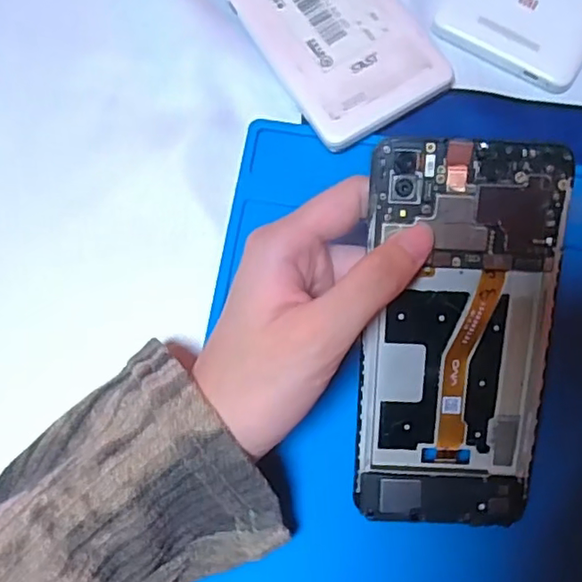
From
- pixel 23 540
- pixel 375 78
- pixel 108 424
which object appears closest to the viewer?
pixel 23 540

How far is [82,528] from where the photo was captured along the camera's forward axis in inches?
8.03

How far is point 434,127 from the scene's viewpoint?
29.0cm

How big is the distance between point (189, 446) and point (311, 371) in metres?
0.050

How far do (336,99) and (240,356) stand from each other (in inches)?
5.62

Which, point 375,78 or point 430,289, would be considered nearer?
point 430,289

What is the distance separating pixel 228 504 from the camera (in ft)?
0.710

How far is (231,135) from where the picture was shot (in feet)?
0.973

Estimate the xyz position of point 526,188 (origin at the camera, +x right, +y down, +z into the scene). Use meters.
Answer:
(0.083, -0.036, 0.207)

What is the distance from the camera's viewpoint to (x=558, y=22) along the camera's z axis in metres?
0.297

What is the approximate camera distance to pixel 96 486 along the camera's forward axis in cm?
20.3

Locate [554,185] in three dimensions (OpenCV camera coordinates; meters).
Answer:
(0.093, -0.036, 0.206)

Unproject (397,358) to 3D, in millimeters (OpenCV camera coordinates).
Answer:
(42, 27, 228)

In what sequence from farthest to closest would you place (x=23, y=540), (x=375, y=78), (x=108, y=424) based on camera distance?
(x=375, y=78) > (x=108, y=424) > (x=23, y=540)

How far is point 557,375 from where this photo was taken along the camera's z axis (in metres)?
0.263

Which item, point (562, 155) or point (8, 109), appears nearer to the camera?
point (562, 155)

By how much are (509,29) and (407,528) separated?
24.4cm

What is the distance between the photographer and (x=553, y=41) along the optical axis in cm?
29.3

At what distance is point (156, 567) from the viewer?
223 millimetres

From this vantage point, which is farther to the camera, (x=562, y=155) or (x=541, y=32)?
(x=541, y=32)

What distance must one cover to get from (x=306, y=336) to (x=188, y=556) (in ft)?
0.351

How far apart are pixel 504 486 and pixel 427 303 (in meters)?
0.083

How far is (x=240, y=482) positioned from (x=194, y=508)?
0.073 ft
